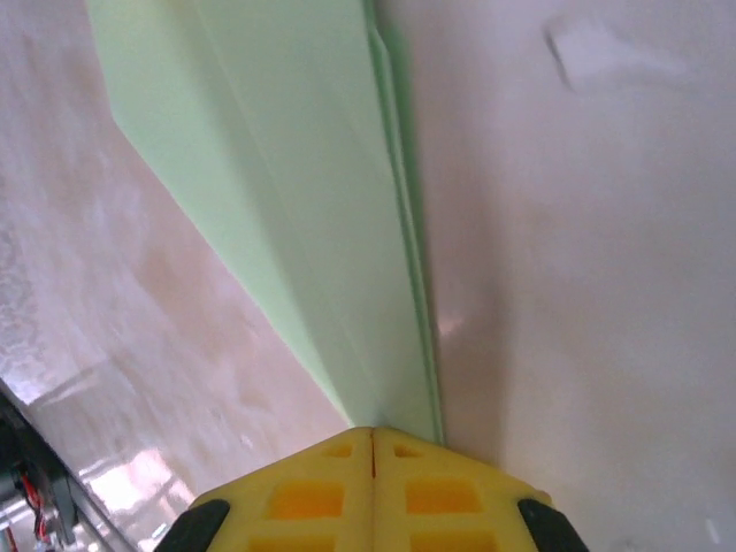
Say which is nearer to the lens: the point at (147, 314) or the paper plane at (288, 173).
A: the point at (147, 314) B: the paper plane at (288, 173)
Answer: B
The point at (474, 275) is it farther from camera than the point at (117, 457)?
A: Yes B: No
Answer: B
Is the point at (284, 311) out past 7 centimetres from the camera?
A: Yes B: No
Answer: A
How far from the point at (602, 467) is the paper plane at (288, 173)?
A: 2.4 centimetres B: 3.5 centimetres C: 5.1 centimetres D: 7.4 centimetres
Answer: D
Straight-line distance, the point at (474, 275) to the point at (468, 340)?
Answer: 1.1 centimetres
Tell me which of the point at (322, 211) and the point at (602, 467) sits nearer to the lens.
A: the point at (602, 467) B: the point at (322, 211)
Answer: A
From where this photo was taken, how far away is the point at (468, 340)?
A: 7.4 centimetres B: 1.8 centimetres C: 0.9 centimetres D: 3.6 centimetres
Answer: A
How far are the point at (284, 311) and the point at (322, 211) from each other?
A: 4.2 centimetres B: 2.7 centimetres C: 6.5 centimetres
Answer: B
